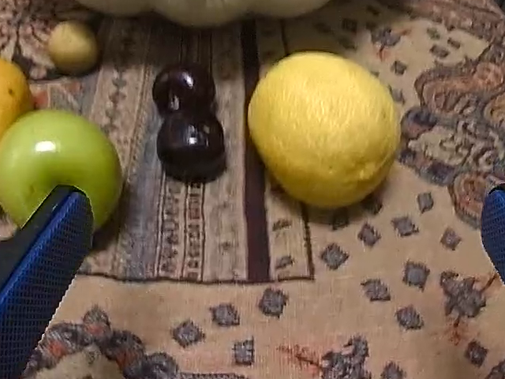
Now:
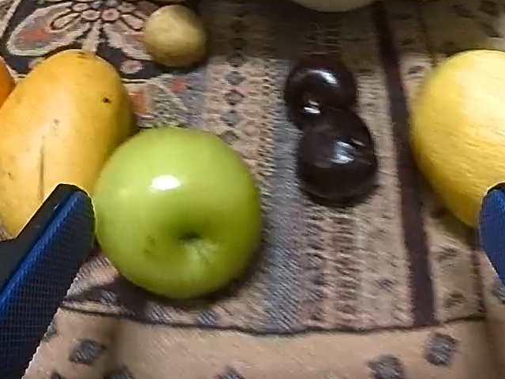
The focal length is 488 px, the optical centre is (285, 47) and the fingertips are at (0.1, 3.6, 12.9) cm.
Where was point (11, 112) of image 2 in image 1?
out of view
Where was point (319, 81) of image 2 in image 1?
[179, 81]
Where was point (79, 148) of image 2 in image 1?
out of view
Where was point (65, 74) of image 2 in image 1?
out of view
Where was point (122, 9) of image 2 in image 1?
[35, 26]
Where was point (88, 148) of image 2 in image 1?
out of view
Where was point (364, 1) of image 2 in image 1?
[226, 18]
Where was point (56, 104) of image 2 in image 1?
out of view
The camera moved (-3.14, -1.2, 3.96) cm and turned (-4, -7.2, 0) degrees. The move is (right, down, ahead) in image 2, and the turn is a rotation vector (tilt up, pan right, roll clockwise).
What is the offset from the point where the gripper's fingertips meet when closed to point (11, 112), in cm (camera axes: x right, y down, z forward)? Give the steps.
Same point in image 1: out of view, so can't triangulate
Depth by eye: about 14.3 cm
Right of the camera: about -9.1 cm
Down from the camera: about 2.2 cm
Offset = (right, down, depth) - fingertips = (-9.1, 2.2, 14.3) - (0.1, 3.6, 12.9) = (-9.2, -1.4, 1.4) cm
Between the fingers? no
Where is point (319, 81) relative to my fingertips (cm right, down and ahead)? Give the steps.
Same point in image 1: (179, 81)
Lens distortion: small
With the camera's turn undone = (179, 81) rotated by (4, 7.2, 0) degrees = (242, 47)
Shift in x = 242 - 319 = -77 px
Pixels from centre = 242 - 285 = -43 px
Depth = (focal length * move right - pixels from centre * move ahead) / shift = (488 * (-3.14) - (-43) * 3.96) / (-77) = (-1532.32 - (-170.28)) / (-77) = -1362.04 / (-77) = 17.7 cm
Right of the camera = (x - centre x) * depth / focal length = (319 - 285) * 17.7 / 488 = 1.2 cm
Down from the camera = (y - centre y) * depth / focal length = (81 - 47) * 17.7 / 488 = 1.2 cm
Offset = (right, down, depth) - fingertips = (1.2, 1.2, 17.7) - (0.1, 3.6, 12.9) = (1.1, -2.4, 4.8) cm
Between the fingers? no
